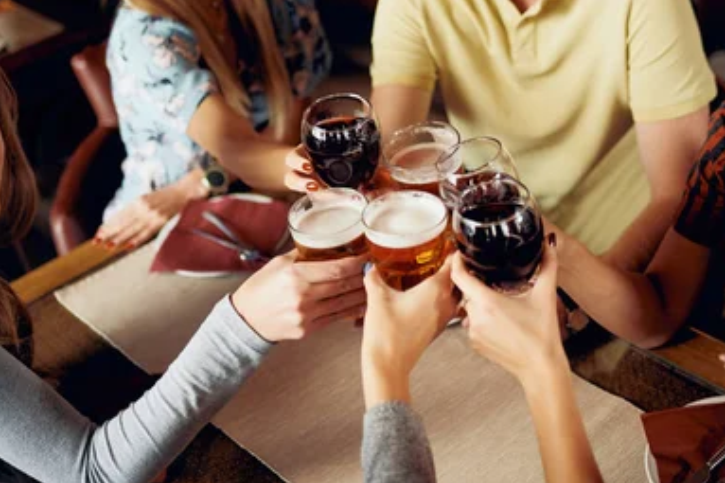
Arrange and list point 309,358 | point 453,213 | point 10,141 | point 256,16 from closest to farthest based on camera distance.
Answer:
point 453,213, point 309,358, point 10,141, point 256,16

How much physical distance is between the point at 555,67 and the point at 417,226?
0.90 meters

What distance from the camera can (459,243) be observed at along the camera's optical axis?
127 centimetres

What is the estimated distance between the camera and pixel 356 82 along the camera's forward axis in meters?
3.62

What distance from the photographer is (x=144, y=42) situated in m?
2.33

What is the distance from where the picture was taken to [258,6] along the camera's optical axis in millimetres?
2607

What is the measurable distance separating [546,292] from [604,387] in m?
0.28

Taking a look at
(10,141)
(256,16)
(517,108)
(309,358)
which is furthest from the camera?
(256,16)

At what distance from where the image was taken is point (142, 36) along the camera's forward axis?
234 cm

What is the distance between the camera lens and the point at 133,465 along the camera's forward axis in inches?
53.2

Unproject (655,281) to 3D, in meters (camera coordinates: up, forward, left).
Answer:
(-0.07, 1.65, -0.52)

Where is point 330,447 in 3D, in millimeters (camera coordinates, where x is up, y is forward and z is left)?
(-300, 1395, 46)

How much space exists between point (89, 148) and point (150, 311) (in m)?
1.01

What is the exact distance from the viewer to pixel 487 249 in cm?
122

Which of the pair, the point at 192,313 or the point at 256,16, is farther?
the point at 256,16

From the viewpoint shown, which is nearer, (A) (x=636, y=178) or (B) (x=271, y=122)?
(A) (x=636, y=178)

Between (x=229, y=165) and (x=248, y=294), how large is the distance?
36.9 inches

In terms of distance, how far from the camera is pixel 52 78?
3252 mm

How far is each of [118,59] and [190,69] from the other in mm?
190

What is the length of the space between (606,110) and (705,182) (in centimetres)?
47

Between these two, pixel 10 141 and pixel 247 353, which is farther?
pixel 10 141

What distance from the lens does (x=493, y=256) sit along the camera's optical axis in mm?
1221

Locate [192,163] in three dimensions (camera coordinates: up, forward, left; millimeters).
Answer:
(197, 2433, 429)
